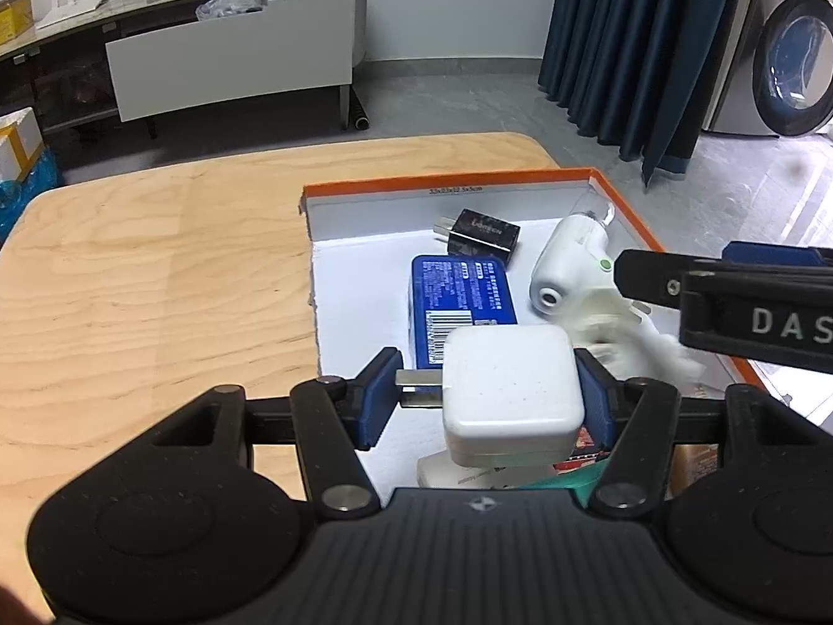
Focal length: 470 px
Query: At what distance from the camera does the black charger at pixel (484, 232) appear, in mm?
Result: 330
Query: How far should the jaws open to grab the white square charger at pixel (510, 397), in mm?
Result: 38
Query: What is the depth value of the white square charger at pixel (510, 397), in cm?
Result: 12.2
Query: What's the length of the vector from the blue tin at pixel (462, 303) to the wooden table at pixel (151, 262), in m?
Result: 0.249
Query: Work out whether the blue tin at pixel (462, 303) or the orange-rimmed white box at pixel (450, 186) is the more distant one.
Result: orange-rimmed white box
